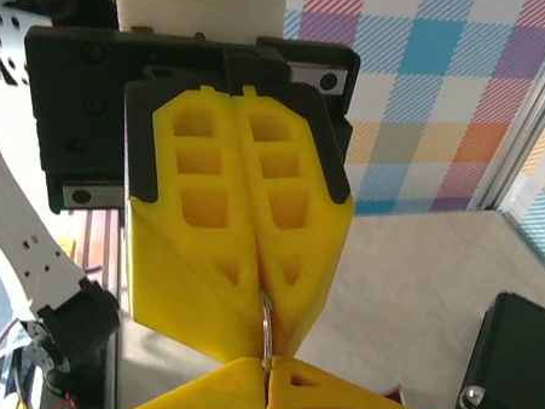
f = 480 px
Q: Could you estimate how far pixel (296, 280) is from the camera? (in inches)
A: about 3.8 inches
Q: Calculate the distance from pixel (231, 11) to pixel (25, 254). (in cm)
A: about 37.9 centimeters
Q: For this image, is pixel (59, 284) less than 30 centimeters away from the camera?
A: nope
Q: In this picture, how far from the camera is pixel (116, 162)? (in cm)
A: about 14.6 centimeters
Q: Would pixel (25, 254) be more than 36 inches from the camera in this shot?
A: nope
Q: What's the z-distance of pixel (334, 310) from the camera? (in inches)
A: about 27.3 inches
